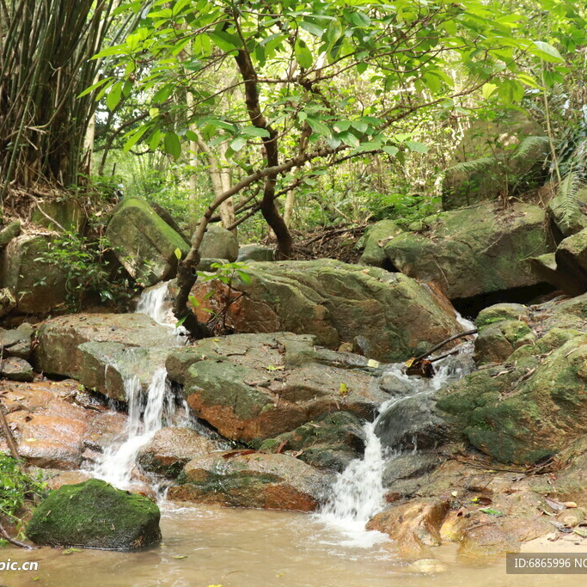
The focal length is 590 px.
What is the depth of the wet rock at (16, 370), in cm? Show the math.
Edges: (0, 367), (34, 372)
Physical span: about 37.7 cm
Span in pixels = sqrt((34 - 0)^2 + (372 - 367)^2) = 34 px
Distance from the camera = focal length * physical span / span in pixels = 590 * 37.7 / 34 = 654.2 cm
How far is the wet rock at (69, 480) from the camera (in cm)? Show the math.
Edges: (47, 485), (90, 474)
Physical span: about 34.4 cm
Span in pixels = sqrt((90 - 47)^2 + (485 - 474)^2) = 44 px
Distance from the camera = focal length * physical span / span in pixels = 590 * 34.4 / 44 = 461.3 cm
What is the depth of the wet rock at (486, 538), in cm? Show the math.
Edges: (459, 547), (521, 543)
Physical span: about 34.2 cm
Span in pixels = sqrt((521 - 459)^2 + (547 - 543)^2) = 62 px
Distance from the camera = focal length * physical span / span in pixels = 590 * 34.2 / 62 = 325.5 cm
